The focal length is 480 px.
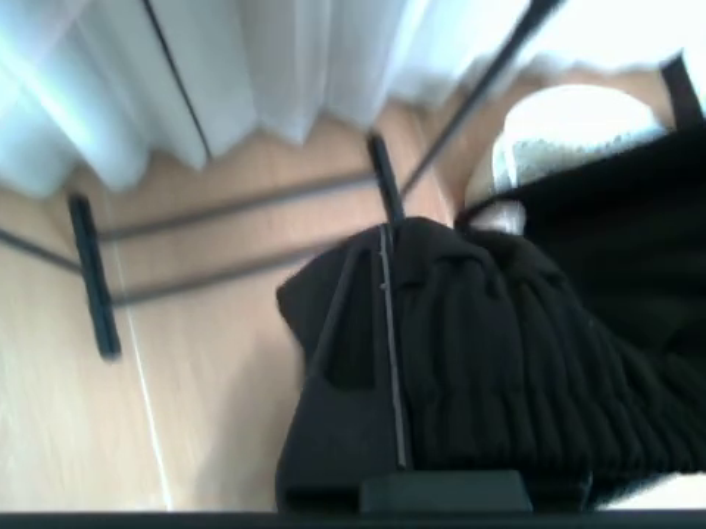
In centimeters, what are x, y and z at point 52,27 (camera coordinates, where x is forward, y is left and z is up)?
(73.1, 45.2, 35.8)

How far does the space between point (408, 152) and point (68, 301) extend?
0.94m

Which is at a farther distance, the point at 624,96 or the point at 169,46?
the point at 624,96

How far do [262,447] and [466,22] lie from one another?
1.05 metres

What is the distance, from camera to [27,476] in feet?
3.48

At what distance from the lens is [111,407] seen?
111.2 centimetres

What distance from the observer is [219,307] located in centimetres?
119.5

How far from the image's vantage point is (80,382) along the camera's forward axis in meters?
1.12

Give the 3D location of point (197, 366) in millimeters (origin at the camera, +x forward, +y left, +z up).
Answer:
(1157, 370, -244)

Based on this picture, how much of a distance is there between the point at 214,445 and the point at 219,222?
1.778 feet

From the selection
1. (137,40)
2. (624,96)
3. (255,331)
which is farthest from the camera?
(624,96)

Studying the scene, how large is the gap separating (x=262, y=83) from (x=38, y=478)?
992mm

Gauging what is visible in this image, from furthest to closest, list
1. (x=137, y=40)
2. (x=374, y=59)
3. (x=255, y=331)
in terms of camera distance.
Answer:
(x=255, y=331) → (x=374, y=59) → (x=137, y=40)

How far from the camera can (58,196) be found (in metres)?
1.20

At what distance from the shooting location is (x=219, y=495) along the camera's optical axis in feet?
3.62

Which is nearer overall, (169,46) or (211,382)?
(169,46)

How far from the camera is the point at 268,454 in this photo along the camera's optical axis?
3.723ft

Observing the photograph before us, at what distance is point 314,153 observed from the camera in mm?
1307

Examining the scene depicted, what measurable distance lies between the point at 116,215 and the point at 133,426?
1.678 feet

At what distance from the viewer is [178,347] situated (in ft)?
3.81

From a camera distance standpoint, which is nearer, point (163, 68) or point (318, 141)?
point (163, 68)

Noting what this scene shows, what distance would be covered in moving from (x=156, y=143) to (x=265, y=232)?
1.103 ft

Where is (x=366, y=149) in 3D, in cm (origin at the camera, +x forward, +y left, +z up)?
(132.9, -3.9, 31.9)
